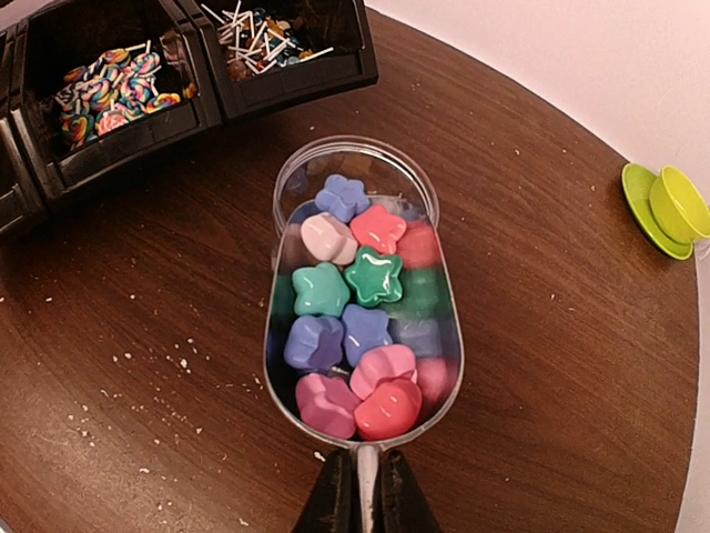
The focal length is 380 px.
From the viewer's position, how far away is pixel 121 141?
0.593 ft

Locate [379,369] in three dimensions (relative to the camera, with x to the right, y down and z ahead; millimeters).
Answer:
(6, 32, 113)

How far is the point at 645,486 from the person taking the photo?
0.235m

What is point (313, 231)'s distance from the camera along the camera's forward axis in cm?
14.0

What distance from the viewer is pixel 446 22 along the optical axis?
463 mm

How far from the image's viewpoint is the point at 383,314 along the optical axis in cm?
13.1

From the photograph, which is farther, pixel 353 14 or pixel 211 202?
pixel 211 202

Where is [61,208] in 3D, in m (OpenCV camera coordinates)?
(-0.175, -0.033, 0.170)

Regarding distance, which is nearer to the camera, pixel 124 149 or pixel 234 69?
pixel 124 149

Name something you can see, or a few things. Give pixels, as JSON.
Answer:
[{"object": "clear scoop", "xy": [271, 333]}]

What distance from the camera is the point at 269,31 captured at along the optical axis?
0.273 meters

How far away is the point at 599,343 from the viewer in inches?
11.53

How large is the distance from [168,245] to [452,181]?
0.250 m

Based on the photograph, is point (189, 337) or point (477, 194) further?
point (477, 194)

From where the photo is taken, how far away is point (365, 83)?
0.261 m

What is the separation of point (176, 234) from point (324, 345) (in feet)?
0.635

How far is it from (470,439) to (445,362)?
0.528 ft

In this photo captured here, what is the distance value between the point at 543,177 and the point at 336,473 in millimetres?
391
